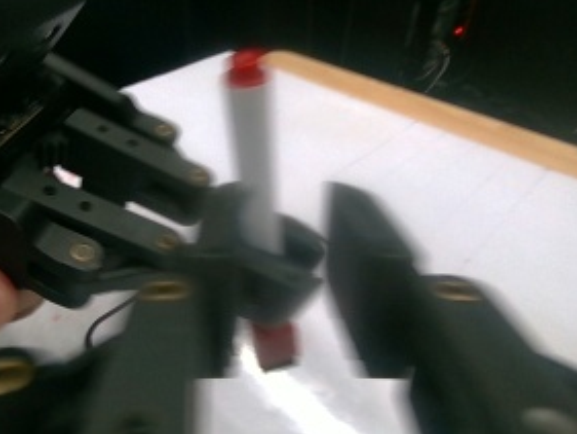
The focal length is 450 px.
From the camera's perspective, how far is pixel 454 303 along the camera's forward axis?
69 millimetres

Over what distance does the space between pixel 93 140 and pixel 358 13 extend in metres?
1.47

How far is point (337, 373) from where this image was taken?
0.738 ft

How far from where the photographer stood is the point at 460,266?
29.5cm

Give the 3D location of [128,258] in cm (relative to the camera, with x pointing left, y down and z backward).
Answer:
(4.2, 1.1, -11.5)

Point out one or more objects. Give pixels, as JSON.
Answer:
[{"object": "marker", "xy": [253, 155]}]

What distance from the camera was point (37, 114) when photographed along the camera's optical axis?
0.400 ft

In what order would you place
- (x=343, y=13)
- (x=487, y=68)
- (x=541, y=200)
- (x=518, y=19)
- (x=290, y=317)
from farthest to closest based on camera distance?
(x=487, y=68) > (x=518, y=19) > (x=343, y=13) > (x=541, y=200) > (x=290, y=317)

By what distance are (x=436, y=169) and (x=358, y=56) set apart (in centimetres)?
126.9

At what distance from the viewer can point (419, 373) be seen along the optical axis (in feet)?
0.23

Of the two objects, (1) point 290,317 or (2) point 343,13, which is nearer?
(1) point 290,317

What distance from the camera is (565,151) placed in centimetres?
45.6

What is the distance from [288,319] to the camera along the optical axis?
0.14 metres

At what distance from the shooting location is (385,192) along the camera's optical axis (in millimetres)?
354

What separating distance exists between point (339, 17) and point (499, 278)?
1323 millimetres

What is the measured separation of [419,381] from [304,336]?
17.6 cm

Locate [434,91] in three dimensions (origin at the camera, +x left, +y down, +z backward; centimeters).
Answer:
(-60.0, -52.1, -190.1)

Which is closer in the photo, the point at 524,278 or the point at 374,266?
the point at 374,266
